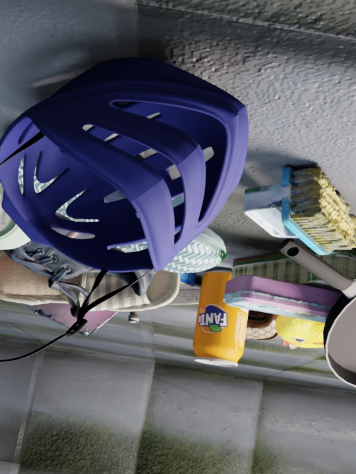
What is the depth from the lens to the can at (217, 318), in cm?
94.6
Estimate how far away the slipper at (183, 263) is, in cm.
59.1
